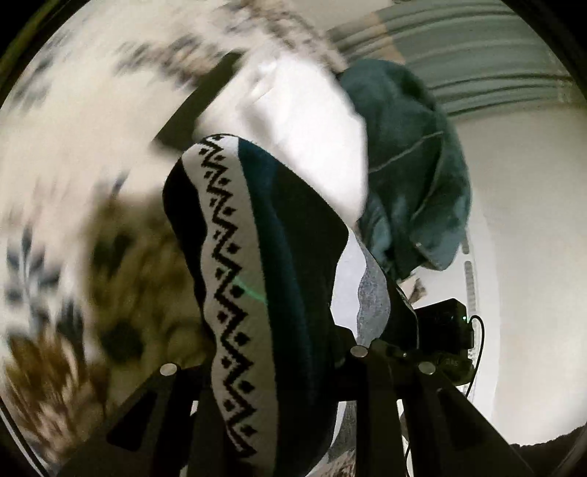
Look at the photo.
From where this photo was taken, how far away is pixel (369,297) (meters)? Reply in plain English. Roughly 0.159 metres from the viewpoint.
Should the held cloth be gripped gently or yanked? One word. Gently
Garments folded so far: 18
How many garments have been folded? 18 garments
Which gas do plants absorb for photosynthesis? Carbon dioxide
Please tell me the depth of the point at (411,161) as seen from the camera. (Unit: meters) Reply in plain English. 0.504 metres, roughly.
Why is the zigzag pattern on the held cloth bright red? The zigzag pattern isn't red; it's black on a pale band.
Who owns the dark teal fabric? Can't tell from the photo.
